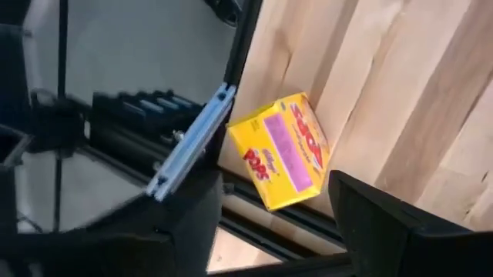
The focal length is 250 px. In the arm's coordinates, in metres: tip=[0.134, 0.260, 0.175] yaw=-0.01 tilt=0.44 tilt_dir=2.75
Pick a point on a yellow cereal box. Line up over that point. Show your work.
Yellow cereal box: at (281, 150)
Where the gripper would land: (327, 125)
Gap right in the image ≈ -0.016 m
Gap up in the image ≈ -0.001 m
Image right, in the arm's axes = (cos(yaw), sin(yaw)) = (cos(-0.01), sin(-0.01)) = (1.000, -0.010)
Image up, in the arm's axes = (-sin(yaw), cos(yaw)) = (0.010, 1.000)
Move = gap right × image right + gap up × image up = -0.016 × (1.000, -0.010) + (-0.001) × (0.010, 1.000) = (-0.016, -0.001) m
New position = tip + move = (0.134, 0.260) + (-0.016, -0.001) = (0.118, 0.259) m
Length of the move = √((-0.016)² + (-0.001)²) = 0.016 m
Lined up before moving (within 0.02 m)? 0.016 < 0.02, so yes
